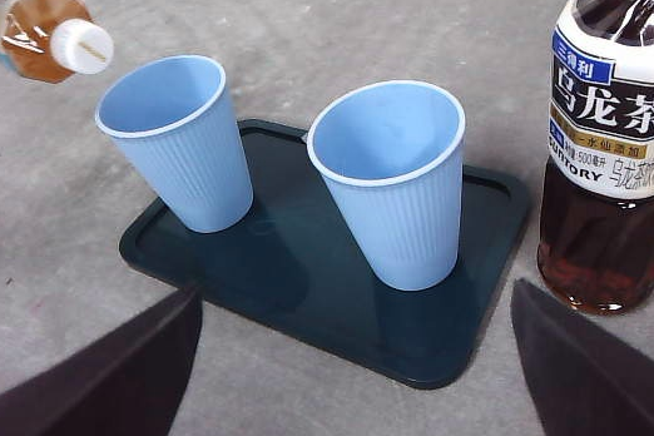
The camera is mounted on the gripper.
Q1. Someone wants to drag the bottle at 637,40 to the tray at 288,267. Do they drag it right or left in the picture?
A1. left

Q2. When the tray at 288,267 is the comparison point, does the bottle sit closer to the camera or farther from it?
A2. closer

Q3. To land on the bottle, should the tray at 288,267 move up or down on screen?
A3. up

